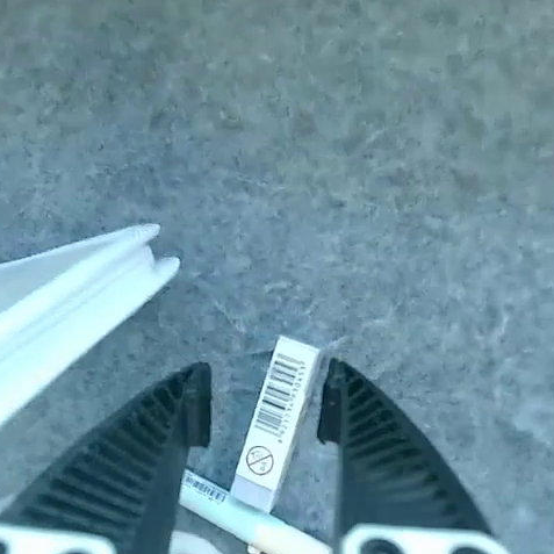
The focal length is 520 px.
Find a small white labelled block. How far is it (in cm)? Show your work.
Location: (273, 433)
Edge pixels: (250, 505), (301, 342)
Apparent size = sqrt((301 - 250)^2 + (505 - 342)^2) = 171 px
Physical size: about 5.9 cm
Depth = focal length * physical size / apparent size = 520 * 5.9 / 171 = 17.9 cm
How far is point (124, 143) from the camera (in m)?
0.23
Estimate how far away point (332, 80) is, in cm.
20.9
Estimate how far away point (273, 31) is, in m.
0.22
